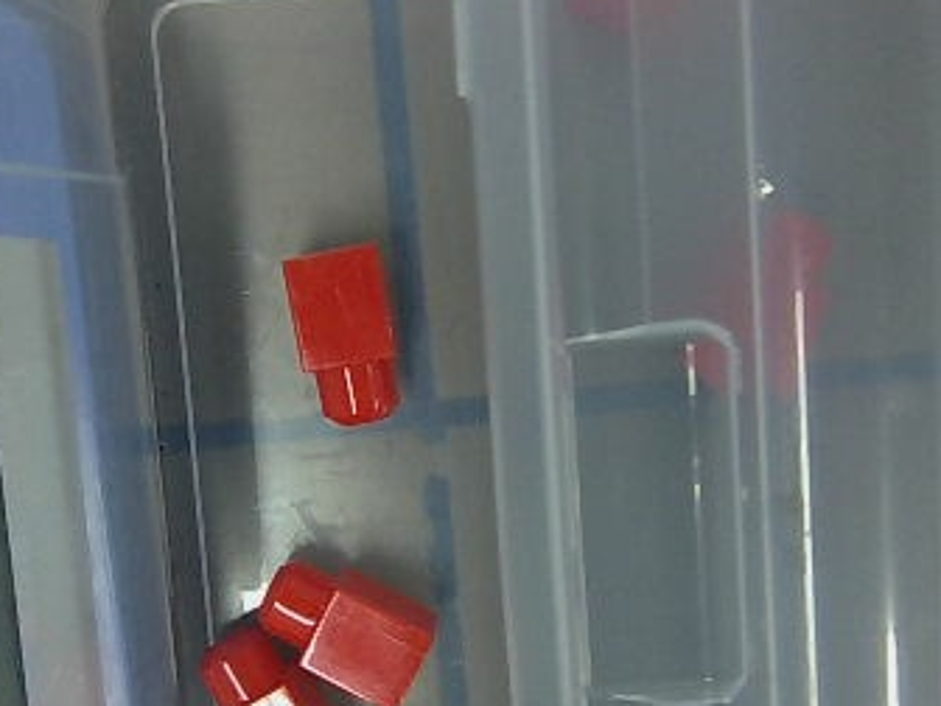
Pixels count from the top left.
(1) The red block at (x=365, y=637) width?
A. 0.018m B. 0.026m C. 0.054m D. 0.037m
Solution: D
(2) How long is the red block at (x=365, y=637) from one end to the other?
A. 0.056m B. 0.031m C. 0.017m
Solution: A
(3) How far from the camera would you say the red block at (x=365, y=637) is?
A. 0.216m B. 0.836m C. 0.109m D. 0.425m
Solution: D
